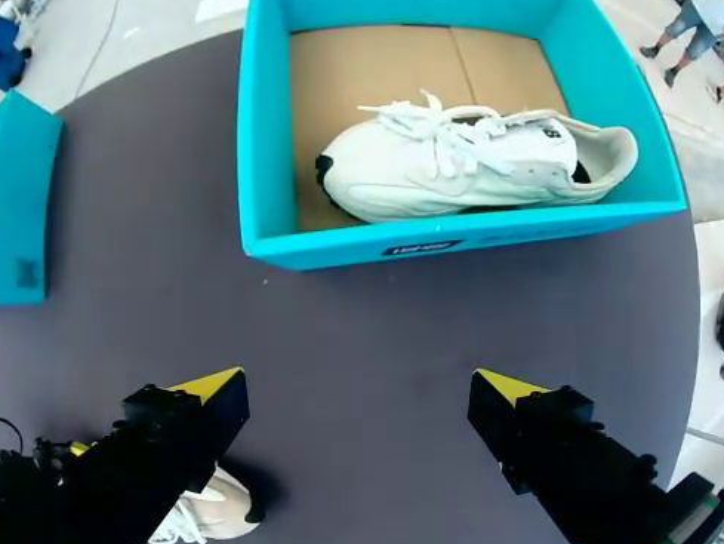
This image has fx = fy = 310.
<question>What distance separates the white shoe seen at (473, 163) from the camera (millimetres)? Use a full sentence.</question>
<answer>The camera is separated from the white shoe seen at (473, 163) by 210 mm.</answer>
<question>What distance separates point (584, 80) from the camera (millimetres)? Use a full sentence.</question>
<answer>The camera is separated from point (584, 80) by 257 mm.</answer>
<question>What distance separates point (160, 415) from the camera (millimetres)? Use a full sentence.</question>
<answer>The camera is separated from point (160, 415) by 61 mm.</answer>
<question>What distance separates point (387, 252) from the camera (millimetres)? Use a full sentence.</question>
<answer>The camera is separated from point (387, 252) by 232 mm.</answer>
<question>What distance separates point (434, 341) from the camera (millimetres)? Use a full sentence.</question>
<answer>The camera is separated from point (434, 341) by 292 mm.</answer>
<question>What distance separates point (205, 473) from the camera (millimetres)? Use a full sentence.</question>
<answer>The camera is separated from point (205, 473) by 70 mm.</answer>
<question>If I'm looking through this camera, how far away is point (194, 82) (millimetres)? Use a full sentence.</question>
<answer>The distance between the lens and point (194, 82) is 299 mm.</answer>
<question>What's the straight distance from the white shoe seen at (473, 163) over to point (434, 341) (millimetres)? Use a full sentence.</question>
<answer>The distance separating the white shoe seen at (473, 163) and point (434, 341) is roughly 169 mm.</answer>
